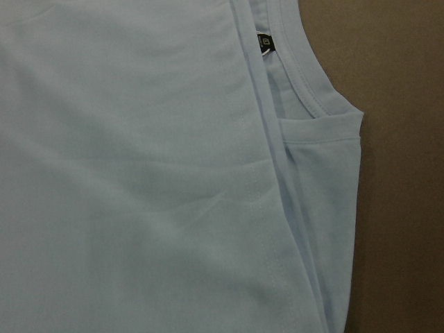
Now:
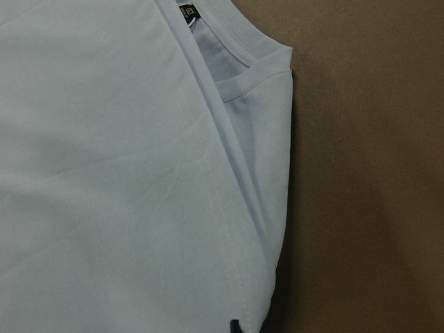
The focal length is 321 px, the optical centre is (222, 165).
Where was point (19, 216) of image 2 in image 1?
[34, 188]
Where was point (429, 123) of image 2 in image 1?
out of view
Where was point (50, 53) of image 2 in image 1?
[116, 38]
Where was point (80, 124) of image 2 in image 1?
[125, 117]
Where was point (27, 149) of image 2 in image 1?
[64, 124]
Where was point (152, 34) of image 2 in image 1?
[223, 53]
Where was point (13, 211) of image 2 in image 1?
[30, 181]
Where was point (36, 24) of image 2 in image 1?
[111, 6]
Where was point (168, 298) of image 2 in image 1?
out of view
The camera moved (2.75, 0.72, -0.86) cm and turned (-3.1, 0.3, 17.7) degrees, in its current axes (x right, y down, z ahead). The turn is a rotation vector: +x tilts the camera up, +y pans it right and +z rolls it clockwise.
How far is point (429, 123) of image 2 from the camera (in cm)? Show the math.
Same point in image 1: out of view, so can't triangulate
Depth ≈ 18.8 cm
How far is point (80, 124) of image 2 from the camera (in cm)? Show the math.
Same point in image 1: (125, 117)
Lens distortion: small
Corrected for the turn = (125, 117) rotated by (3.1, -0.3, -17.7) degrees = (110, 132)
Disparity in x = 110 - 80 = 30 px
Pixels from centre = 110 - 222 = -112 px
Depth = (focal length · move right - pixels from centre · move ahead) / disparity = (321 · 2.75 - (-112) · (-0.86)) / 30 = (882.75 - 96.32) / 30 = 786.43 / 30 = 26.2 cm
